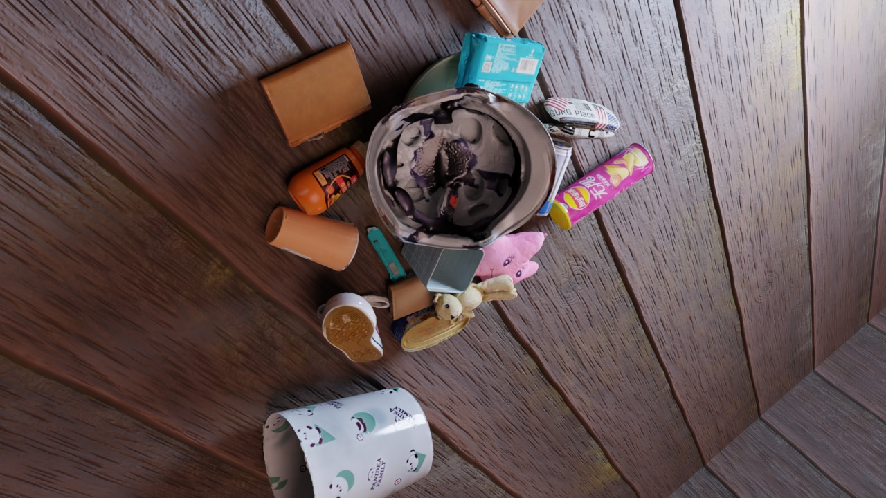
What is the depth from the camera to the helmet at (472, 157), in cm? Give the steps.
Edges: (366, 167), (555, 167)
Actual size across the line of sight ~ 27.2 cm
Apparent size = 555 - 366 = 189 px
Focal length ~ 640 px
Depth = focal length * actual size / apparent size = 640 * 27.2 / 189 = 92.1 cm
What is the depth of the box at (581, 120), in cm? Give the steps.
Edges: (548, 115), (619, 121)
Actual size across the line of sight ~ 12.4 cm
Apparent size = sqrt((619 - 548)**2 + (121 - 115)**2) = 71 px
Depth = focal length * actual size / apparent size = 640 * 12.4 / 71 = 111.8 cm
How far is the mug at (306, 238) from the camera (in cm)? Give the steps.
Edges: (267, 221), (356, 251)
Actual size across the line of sight ~ 14.2 cm
Apparent size = sqrt((356 - 267)**2 + (251 - 221)**2) = 94 px
Depth = focal length * actual size / apparent size = 640 * 14.2 / 94 = 96.7 cm
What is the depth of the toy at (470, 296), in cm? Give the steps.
Edges: (435, 311), (515, 287)
Actual size across the line of sight ~ 15.2 cm
Apparent size = sqrt((515 - 435)**2 + (311 - 287)**2) = 84 px
Depth = focal length * actual size / apparent size = 640 * 15.2 / 84 = 115.8 cm
